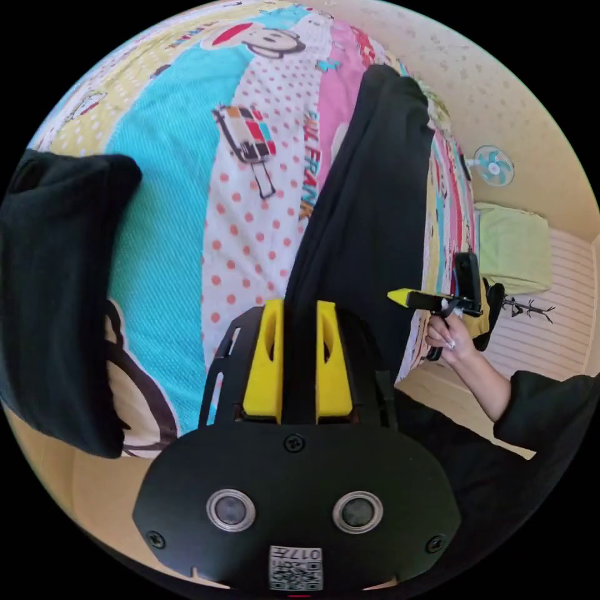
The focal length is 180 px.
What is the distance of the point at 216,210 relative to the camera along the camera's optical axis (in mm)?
139

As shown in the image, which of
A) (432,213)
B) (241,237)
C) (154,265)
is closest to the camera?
(154,265)

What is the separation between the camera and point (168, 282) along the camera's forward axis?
0.408ft

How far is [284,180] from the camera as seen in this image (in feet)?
0.566

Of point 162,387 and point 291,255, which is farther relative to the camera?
point 291,255

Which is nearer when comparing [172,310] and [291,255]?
[172,310]

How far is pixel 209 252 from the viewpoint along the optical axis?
142 mm

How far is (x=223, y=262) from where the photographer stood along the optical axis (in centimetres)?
15.3

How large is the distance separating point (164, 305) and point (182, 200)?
9.5cm

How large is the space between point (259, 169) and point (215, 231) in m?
0.087

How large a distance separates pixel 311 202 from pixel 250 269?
116 mm

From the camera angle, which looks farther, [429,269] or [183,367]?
[429,269]

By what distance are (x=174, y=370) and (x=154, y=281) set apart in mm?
84

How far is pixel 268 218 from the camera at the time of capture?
0.566 ft

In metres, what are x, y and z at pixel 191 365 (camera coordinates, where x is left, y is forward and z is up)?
(0.109, 0.144, -0.059)

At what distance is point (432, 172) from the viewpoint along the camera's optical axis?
0.391m

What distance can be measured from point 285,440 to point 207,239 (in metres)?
0.161

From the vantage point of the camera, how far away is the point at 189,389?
14.4cm

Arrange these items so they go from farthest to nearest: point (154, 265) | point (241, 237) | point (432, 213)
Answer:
point (432, 213), point (241, 237), point (154, 265)

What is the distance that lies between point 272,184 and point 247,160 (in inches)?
1.55

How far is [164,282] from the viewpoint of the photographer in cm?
12.2

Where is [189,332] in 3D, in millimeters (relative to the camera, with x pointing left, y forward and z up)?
(105, 141, -25)

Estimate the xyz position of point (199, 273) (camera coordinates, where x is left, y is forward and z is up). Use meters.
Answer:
(0.094, 0.140, 0.029)
